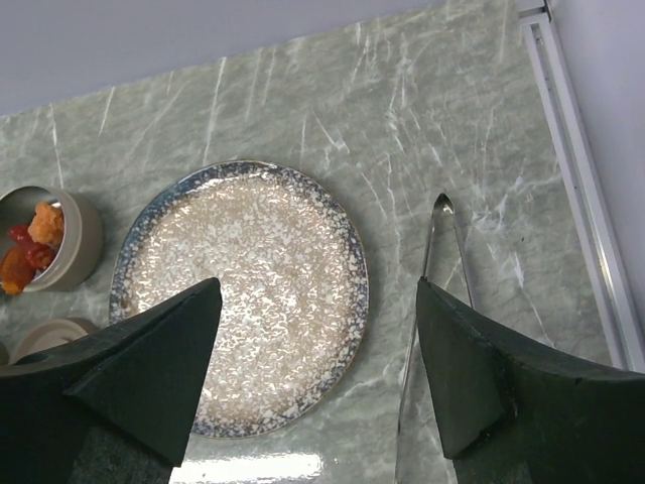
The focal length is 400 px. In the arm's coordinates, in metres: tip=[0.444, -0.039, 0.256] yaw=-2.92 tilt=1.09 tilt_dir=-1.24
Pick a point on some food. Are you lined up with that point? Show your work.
Food: at (47, 224)
Going straight down, the gripper lands at: (378, 309)
Error right in the image ≈ -0.322 m
Error up in the image ≈ 0.083 m
Image right, in the arm's axes = (cos(yaw), sin(yaw)) = (cos(-2.92), sin(-2.92)) = (-0.976, -0.220)
Image up, in the arm's axes = (-sin(yaw), cos(yaw)) = (0.220, -0.976)
Move = error right · image right + error up · image up = -0.322 · (-0.976, -0.220) + 0.083 · (0.220, -0.976) = (0.333, -0.010) m
Target = tip + move = (0.444, -0.039) + (0.333, -0.010) = (0.777, -0.049) m
Length of the move = √(0.333² + (-0.010)²) = 0.333 m
Lined up (within 0.02 m)? 0.333 ≥ 0.02, so no
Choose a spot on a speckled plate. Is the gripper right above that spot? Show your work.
Speckled plate: at (256, 226)
Going straight down, the gripper lands at: (378, 309)
Error right in the image ≈ -0.123 m
Error up in the image ≈ 0.085 m
Image right, in the arm's axes = (cos(yaw), sin(yaw)) = (cos(-2.92), sin(-2.92)) = (-0.976, -0.220)
Image up, in the arm's axes = (-sin(yaw), cos(yaw)) = (0.220, -0.976)
Move = error right · image right + error up · image up = -0.123 · (-0.976, -0.220) + 0.085 · (0.220, -0.976) = (0.139, -0.056) m
Target = tip + move = (0.444, -0.039) + (0.139, -0.056) = (0.583, -0.095) m
Length of the move = √(0.139² + (-0.056)²) = 0.150 m
Lined up (within 0.02 m)? 0.150 ≥ 0.02, so no
